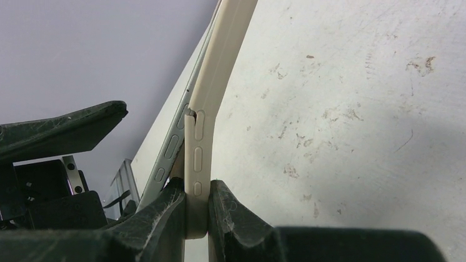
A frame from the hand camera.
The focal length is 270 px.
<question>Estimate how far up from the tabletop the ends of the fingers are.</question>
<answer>The tips are 5.1 in up.</answer>
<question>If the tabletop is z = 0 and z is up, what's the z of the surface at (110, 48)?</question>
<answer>It's 6.5 in up.</answer>
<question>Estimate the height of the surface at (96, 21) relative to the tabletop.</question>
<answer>It's 8.5 in up.</answer>
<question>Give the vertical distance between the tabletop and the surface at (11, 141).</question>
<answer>Its height is 8.7 in.</answer>
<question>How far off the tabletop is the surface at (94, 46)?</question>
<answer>It's 7.7 in up.</answer>
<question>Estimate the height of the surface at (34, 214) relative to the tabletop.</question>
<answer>Its height is 7.5 in.</answer>
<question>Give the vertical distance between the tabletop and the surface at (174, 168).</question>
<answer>It's 5.9 in up.</answer>
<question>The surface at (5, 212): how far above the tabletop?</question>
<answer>It's 8.2 in up.</answer>
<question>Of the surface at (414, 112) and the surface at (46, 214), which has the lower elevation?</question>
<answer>It's the surface at (414, 112).</answer>
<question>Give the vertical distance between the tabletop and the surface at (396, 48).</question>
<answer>It's 0.0 in up.</answer>
